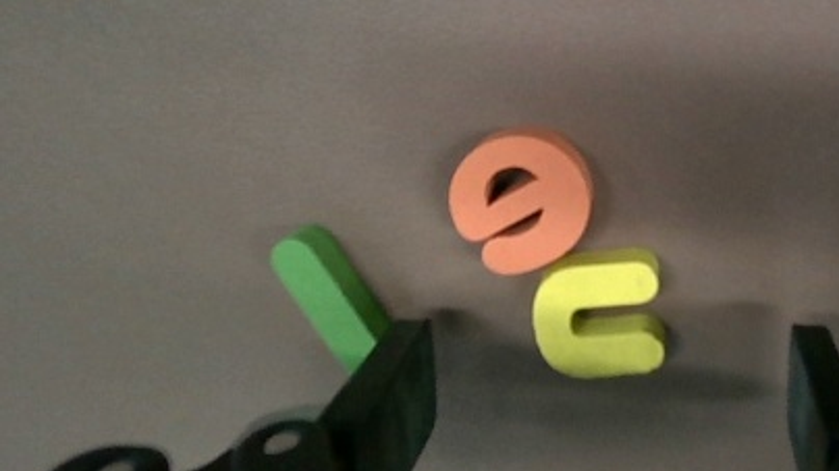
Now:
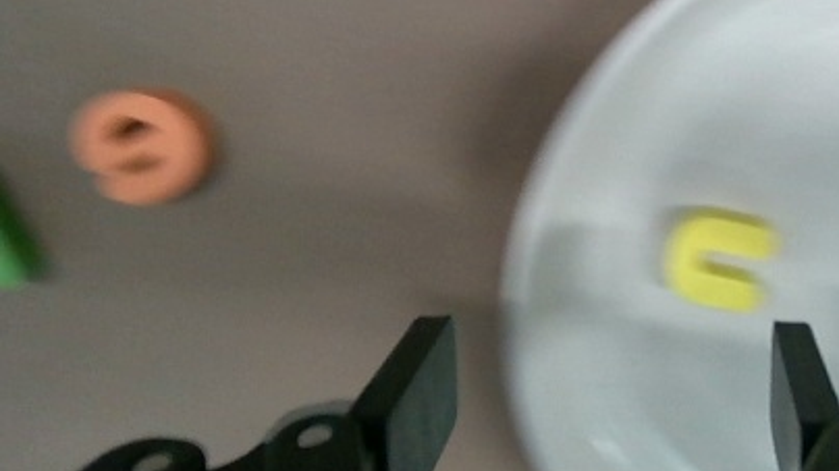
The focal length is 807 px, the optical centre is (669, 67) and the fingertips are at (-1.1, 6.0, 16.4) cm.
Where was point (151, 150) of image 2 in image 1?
[529, 203]
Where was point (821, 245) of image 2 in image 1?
out of view
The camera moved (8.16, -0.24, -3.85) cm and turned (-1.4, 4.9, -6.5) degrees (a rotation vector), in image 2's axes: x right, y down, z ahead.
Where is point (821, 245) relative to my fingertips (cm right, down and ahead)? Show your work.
Match in image 1: out of view, so can't triangulate
Depth by eye ≈ 20.4 cm
Right of the camera = (x − centre x) × depth ÷ focal length = (821 − 669) × 20.4 ÷ 807 = 3.8 cm
Down from the camera = (y − centre y) × depth ÷ focal length = (245 − 67) × 20.4 ÷ 807 = 4.5 cm
Offset = (right, down, depth) − fingertips = (3.8, 4.5, 20.4) − (-1.1, 6.0, 16.4) = (4.9, -1.5, 4.0) cm
Between the fingers? no
